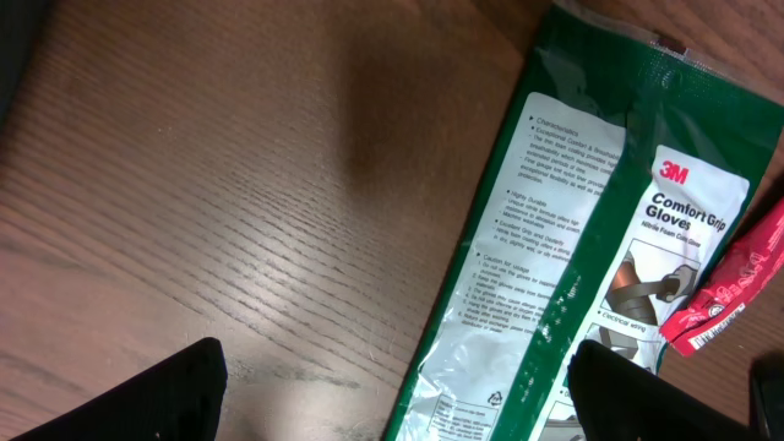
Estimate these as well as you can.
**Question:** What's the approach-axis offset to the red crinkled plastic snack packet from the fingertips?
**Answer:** About 0.100 metres, forward only.

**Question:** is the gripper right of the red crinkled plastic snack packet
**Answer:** No

